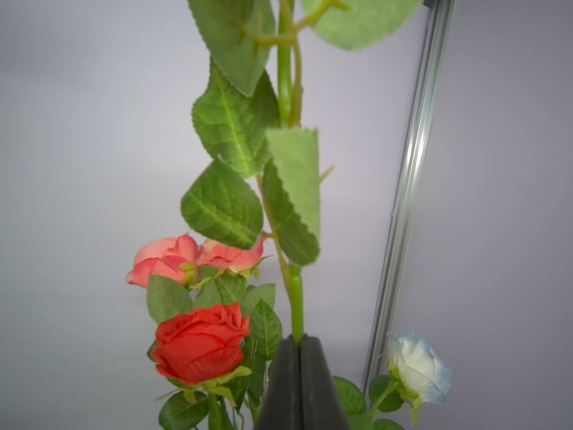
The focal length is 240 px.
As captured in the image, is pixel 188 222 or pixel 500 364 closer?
pixel 188 222

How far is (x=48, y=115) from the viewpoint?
1.190 feet

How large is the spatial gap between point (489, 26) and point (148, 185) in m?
0.68

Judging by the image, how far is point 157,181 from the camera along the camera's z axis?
416 millimetres

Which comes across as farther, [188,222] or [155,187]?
[155,187]

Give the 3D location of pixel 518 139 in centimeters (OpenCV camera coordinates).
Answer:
(37.4, -11.4, 39.1)

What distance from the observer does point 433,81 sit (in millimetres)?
532

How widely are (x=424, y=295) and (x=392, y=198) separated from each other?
0.676ft

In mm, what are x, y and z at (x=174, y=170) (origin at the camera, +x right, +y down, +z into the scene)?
(-197, -73, 421)

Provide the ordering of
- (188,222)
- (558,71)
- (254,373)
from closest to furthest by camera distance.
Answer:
(188,222) < (254,373) < (558,71)

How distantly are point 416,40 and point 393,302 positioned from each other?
1.805ft

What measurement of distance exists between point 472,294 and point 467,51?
1.445 feet

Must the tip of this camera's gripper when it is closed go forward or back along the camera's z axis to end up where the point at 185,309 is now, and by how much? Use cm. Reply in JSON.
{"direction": "forward", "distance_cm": 12.8}

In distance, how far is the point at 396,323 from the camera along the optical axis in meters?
0.57

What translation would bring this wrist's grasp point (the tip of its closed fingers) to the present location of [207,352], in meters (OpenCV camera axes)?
(-0.063, 0.052, 0.097)

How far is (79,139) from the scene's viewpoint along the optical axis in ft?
1.24

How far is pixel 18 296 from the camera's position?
38.1cm

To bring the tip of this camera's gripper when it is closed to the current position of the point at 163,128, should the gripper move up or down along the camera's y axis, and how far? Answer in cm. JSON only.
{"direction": "up", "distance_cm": 18.8}

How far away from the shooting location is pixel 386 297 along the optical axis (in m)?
0.55

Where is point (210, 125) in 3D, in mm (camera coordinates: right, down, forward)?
(-26, -29, 82)

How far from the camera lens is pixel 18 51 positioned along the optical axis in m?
0.34

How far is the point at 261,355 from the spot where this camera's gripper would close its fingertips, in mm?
169

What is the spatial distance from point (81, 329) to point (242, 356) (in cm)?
36.3

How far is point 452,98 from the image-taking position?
504 mm

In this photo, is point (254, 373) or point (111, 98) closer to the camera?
point (254, 373)

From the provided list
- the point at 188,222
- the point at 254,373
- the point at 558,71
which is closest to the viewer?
the point at 188,222

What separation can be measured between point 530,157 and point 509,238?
12.0 centimetres
